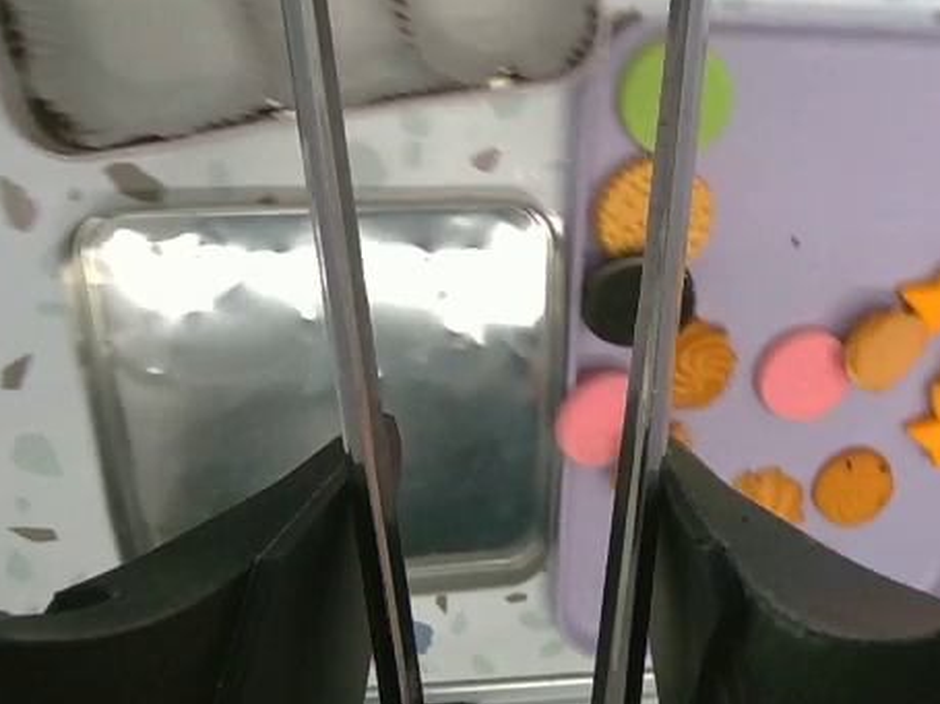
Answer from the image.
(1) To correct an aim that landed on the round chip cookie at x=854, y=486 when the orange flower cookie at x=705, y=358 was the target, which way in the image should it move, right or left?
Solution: Left
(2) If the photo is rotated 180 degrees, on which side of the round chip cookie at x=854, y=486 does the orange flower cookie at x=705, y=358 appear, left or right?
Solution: Right
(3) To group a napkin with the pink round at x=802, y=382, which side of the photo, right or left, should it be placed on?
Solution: Right
